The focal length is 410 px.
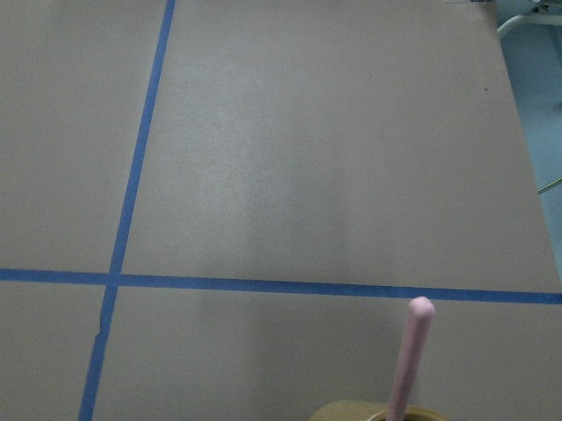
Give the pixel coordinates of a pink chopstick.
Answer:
(408,360)

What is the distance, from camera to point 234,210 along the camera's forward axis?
14.79 inches

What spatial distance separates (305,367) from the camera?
1.071 feet

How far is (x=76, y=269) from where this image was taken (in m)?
0.34

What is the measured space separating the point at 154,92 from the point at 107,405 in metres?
0.29

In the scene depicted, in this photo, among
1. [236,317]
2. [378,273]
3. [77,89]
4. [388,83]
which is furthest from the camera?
[388,83]

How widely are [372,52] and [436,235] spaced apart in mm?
227

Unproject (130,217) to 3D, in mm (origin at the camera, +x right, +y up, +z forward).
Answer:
(-136, -7, 364)

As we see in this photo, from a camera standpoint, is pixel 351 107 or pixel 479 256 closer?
pixel 479 256

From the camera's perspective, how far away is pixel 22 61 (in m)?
0.42

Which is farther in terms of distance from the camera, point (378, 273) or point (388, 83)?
point (388, 83)

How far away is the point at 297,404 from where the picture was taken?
1.033 ft

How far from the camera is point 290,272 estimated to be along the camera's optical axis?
1.170 ft

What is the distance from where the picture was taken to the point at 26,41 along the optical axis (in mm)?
433

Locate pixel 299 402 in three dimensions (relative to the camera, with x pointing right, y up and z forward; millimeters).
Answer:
(13, -150, 316)

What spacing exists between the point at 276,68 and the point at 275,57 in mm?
16

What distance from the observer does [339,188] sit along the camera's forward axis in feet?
1.29

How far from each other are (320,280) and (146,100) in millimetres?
253
